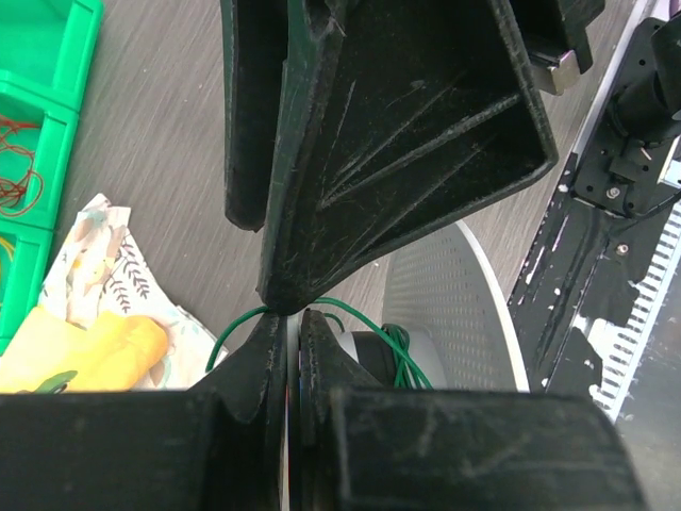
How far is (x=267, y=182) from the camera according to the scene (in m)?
0.151

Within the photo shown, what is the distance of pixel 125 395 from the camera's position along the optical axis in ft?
0.106

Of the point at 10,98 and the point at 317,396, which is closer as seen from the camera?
the point at 317,396

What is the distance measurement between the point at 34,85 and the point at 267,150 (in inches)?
15.31

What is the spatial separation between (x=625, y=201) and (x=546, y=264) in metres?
0.094

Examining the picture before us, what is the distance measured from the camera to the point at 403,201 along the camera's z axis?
12.0cm

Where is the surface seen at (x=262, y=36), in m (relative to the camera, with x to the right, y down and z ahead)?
(-0.022, -0.060, 0.124)

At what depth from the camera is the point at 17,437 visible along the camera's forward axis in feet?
0.098

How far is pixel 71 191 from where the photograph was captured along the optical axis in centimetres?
45.3

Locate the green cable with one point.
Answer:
[404,357]

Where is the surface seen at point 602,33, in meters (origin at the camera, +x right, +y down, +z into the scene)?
(0.267, -0.227, 0.494)

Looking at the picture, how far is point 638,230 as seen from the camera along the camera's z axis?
0.465 metres

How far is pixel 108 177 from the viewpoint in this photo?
45.6 cm

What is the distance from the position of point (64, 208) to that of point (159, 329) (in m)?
0.174

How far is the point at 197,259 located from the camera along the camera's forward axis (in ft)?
1.476

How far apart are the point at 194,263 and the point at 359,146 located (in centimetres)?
37.8

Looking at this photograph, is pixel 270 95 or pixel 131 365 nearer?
pixel 270 95

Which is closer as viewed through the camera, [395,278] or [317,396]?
[317,396]
